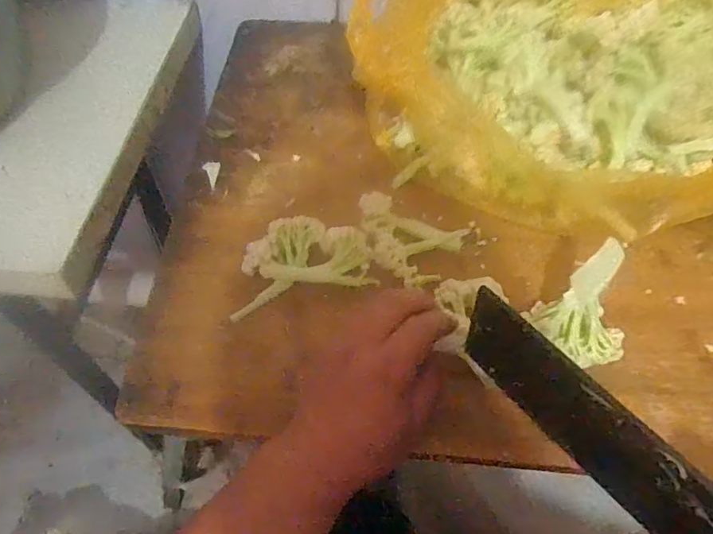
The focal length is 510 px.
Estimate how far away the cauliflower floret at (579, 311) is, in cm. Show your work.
Endpoints: (529, 323), (621, 242)
True size ≈ 9.1 cm
Size in pixels = √((621 − 529)² + (323 − 242)²) = 123 px
Distance = focal length × true size / size in pixels = 510 × 9.1 / 123 = 37.7 cm
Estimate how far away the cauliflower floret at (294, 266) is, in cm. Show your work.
Endpoints: (230, 320), (377, 280)
True size ≈ 13.2 cm
Size in pixels = √((377 − 230)² + (320 − 280)²) = 152 px
Distance = focal length × true size / size in pixels = 510 × 13.2 / 152 = 44.3 cm
